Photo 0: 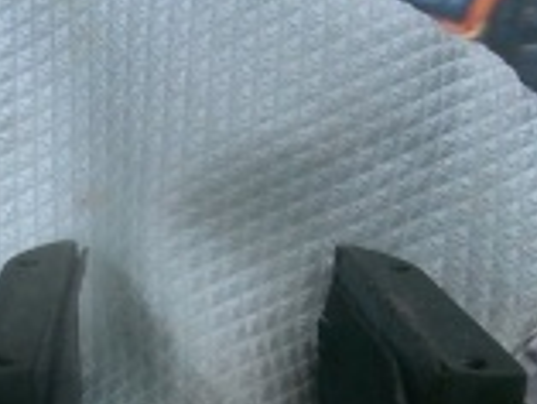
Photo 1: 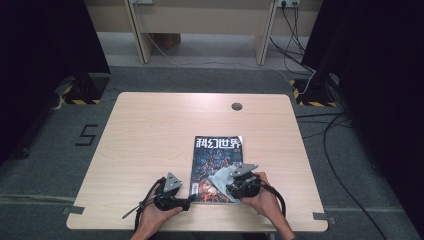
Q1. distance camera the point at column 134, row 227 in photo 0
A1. 9.4 centimetres

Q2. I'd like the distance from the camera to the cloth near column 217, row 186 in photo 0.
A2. 9.6 centimetres

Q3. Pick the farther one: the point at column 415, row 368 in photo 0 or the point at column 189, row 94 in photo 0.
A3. the point at column 189, row 94 in photo 0

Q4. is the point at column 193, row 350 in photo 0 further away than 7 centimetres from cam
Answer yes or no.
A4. yes

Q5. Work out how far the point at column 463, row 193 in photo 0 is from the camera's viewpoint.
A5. 10.3 centimetres

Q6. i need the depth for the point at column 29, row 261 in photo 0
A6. 8.4 centimetres

